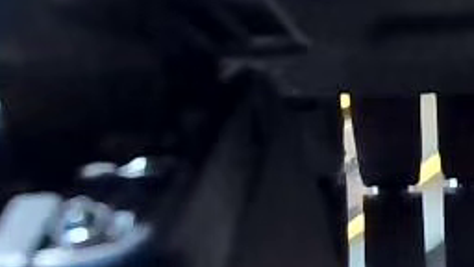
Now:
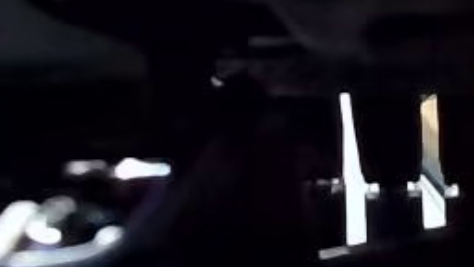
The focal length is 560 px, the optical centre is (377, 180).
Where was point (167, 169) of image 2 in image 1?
moved
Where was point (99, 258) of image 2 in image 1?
moved
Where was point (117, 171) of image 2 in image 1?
moved
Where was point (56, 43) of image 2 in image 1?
on the gripper
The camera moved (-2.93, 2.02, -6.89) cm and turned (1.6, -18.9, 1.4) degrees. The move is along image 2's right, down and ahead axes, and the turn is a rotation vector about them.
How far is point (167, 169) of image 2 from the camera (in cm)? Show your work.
Match in image 1: it moved, so can't triangulate
Depth by eye ≈ 4.6 cm
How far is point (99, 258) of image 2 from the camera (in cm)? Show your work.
Match in image 1: it moved, so can't triangulate
Depth by eye ≈ 4.2 cm
